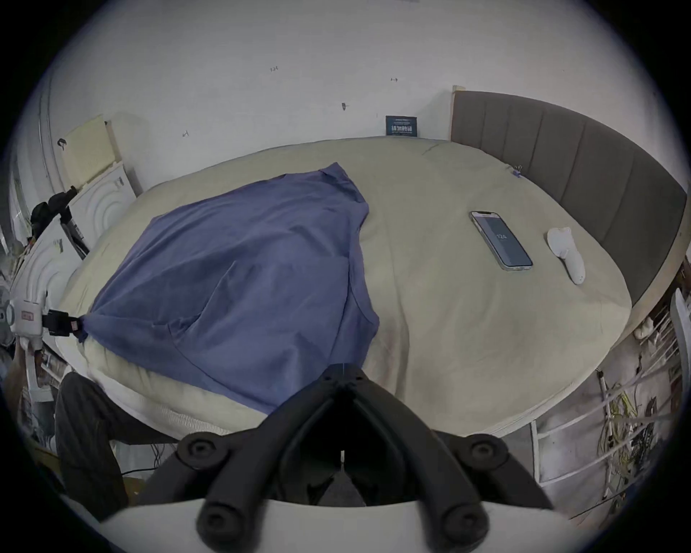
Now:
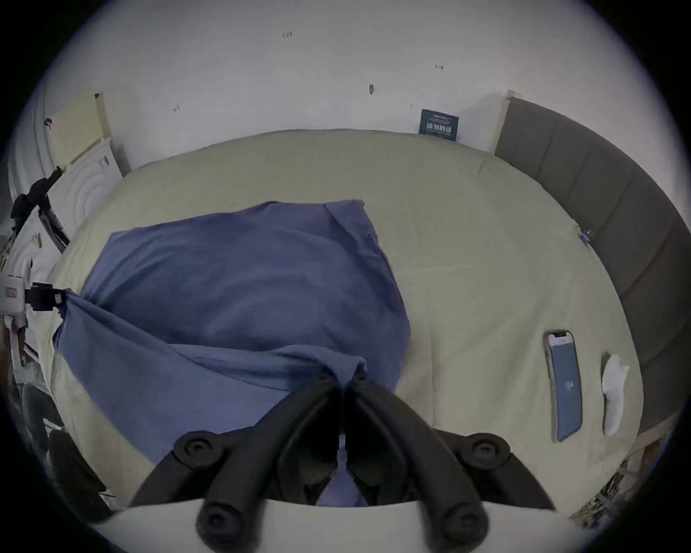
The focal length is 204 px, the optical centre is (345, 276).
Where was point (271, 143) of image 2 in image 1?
[272, 155]
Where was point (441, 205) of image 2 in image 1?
[391, 168]
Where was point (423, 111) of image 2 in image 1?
[387, 117]
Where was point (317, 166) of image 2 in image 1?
[310, 161]
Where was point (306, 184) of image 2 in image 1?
[305, 169]
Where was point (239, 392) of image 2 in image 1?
[278, 239]
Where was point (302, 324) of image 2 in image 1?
[312, 210]
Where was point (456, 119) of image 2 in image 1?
[414, 119]
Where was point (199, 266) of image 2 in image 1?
[246, 205]
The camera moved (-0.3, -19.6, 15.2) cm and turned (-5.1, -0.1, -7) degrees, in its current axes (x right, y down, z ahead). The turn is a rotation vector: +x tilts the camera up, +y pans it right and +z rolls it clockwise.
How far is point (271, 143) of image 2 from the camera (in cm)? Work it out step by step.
Same point in image 1: (272, 155)
Lens distortion: too large to triangulate
Depth by eye ≈ 57.5 cm
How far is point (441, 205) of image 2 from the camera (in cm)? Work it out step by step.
Same point in image 1: (391, 168)
Lens distortion: too large to triangulate
Depth by eye ≈ 31.5 cm
